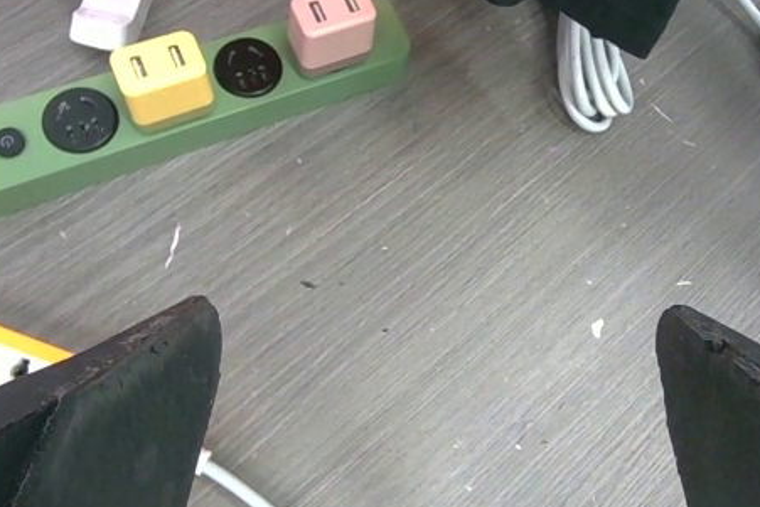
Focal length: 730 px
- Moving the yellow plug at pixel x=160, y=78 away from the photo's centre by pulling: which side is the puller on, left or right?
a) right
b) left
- b
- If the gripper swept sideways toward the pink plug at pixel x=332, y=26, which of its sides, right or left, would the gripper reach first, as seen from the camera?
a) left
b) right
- b
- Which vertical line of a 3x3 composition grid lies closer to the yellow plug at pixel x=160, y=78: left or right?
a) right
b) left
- b
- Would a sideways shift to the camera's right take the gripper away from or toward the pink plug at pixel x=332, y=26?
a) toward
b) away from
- b
